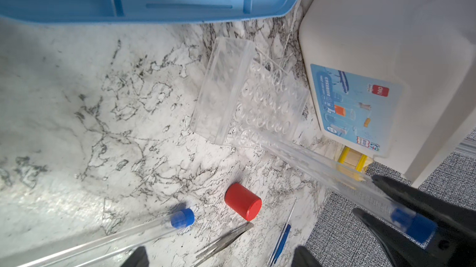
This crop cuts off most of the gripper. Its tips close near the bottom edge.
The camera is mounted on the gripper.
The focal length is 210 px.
1. If I'm looking through this camera, how far away is the silver tweezers?
A. 58.3 centimeters
B. 29.1 centimeters
B. 29.1 centimeters
2. how much do we shift the wrist sideways to center the fingers on the silver tweezers
(Unit: cm)
right: 0.7 centimeters
